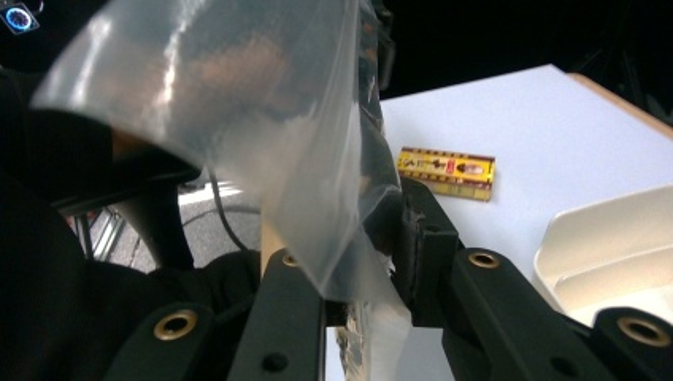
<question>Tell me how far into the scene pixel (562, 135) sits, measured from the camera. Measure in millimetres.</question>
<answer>I'd say 483 mm.</answer>
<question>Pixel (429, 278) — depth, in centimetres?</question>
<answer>It's about 8.0 cm away.</answer>
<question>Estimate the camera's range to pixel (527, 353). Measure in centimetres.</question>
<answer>Roughly 4.9 cm from the viewpoint.</answer>
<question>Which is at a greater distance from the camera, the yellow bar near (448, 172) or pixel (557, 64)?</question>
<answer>That would be pixel (557, 64).</answer>
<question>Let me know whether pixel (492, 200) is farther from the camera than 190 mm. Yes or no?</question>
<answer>yes</answer>
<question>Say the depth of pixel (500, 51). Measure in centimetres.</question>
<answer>127.0 cm or so.</answer>
